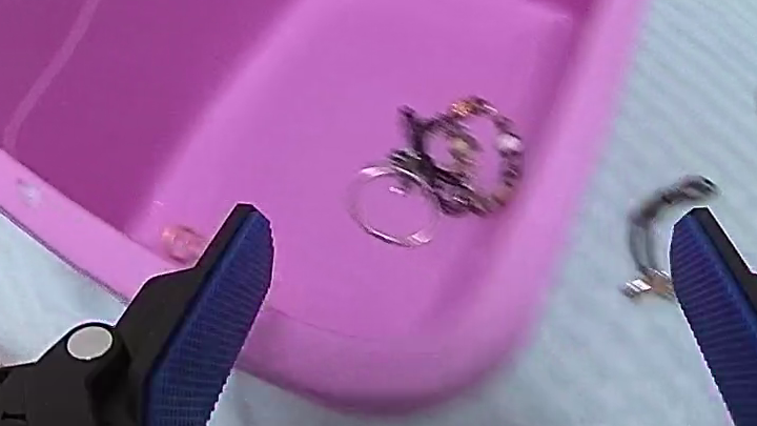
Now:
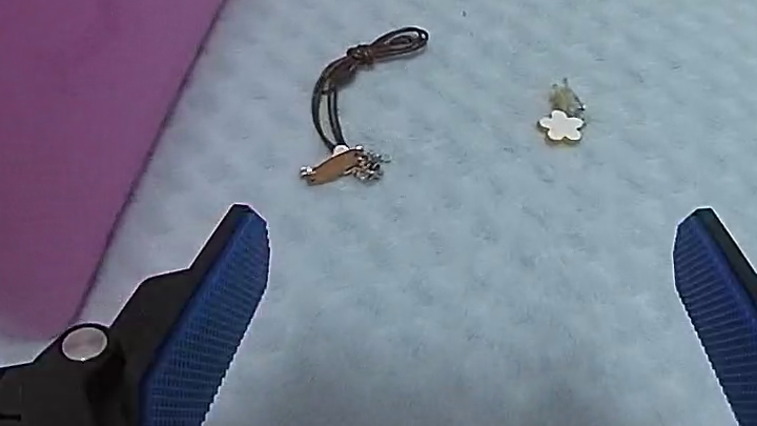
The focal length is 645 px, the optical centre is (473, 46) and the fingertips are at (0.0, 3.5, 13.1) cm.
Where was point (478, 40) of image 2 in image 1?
[747, 193]
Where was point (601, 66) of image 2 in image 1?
out of view
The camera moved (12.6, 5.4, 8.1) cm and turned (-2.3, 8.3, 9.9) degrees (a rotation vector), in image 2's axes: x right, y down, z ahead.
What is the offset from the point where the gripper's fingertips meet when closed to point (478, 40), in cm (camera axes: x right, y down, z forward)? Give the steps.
Match in image 1: (747, 193)
Lens distortion: too large to triangulate
Estimated depth ≈ 31.8 cm
Right of the camera = (x - centre x) · depth / focal length = (478 - 473) · 31.8 / 645 = 0.2 cm
Down from the camera = (y - centre y) · depth / focal length = (40 - 46) · 31.8 / 645 = -0.3 cm
From the fingertips = (right, down, depth) - fingertips = (0.2, -0.3, 31.8) - (0.0, 3.5, 13.1) = (0.2, -3.8, 18.7) cm
Between the fingers? no
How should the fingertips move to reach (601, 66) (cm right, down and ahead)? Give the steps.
Match in image 1: out of view, so can't triangulate
Estimated depth ≈ 31.0 cm
Right of the camera ≈ 6.3 cm
Down from the camera ≈ 1.0 cm
From the fingertips = (right, down, depth) - fingertips = (6.3, 1.0, 31.0) - (0.0, 3.5, 13.1) = (6.3, -2.5, 17.9) cm
Between the fingers? no
